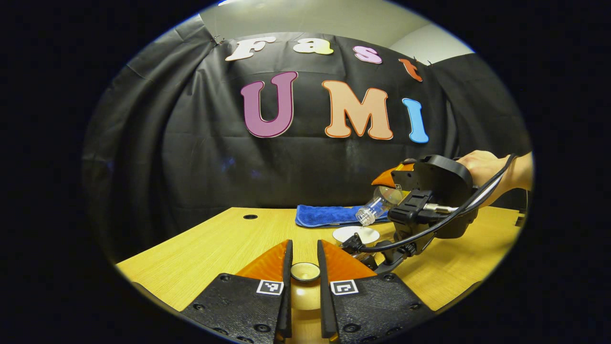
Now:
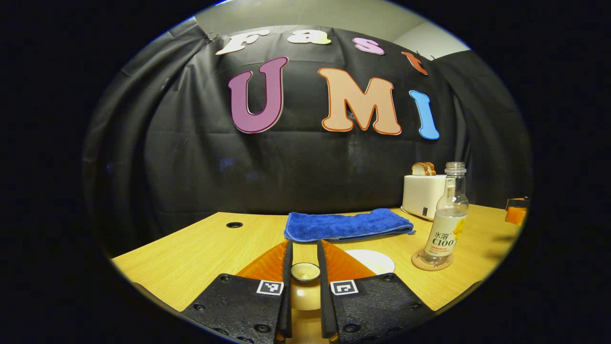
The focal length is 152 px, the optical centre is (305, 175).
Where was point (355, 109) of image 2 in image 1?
[353, 117]
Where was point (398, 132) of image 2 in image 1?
[390, 137]
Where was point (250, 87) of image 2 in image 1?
[262, 96]
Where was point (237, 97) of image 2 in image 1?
[249, 104]
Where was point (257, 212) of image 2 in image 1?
[268, 207]
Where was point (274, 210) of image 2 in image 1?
[283, 204]
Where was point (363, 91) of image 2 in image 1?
[361, 102]
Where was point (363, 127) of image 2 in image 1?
[360, 133]
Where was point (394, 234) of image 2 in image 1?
[386, 222]
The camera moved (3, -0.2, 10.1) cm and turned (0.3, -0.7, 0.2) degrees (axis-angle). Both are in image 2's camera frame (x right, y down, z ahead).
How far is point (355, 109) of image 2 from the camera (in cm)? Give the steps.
Match in image 1: (353, 117)
Lens distortion: too large to triangulate
Estimated depth: about 50.0 cm
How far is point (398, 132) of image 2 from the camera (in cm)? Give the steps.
Match in image 1: (390, 137)
Lens distortion: too large to triangulate
Estimated depth: about 52.1 cm
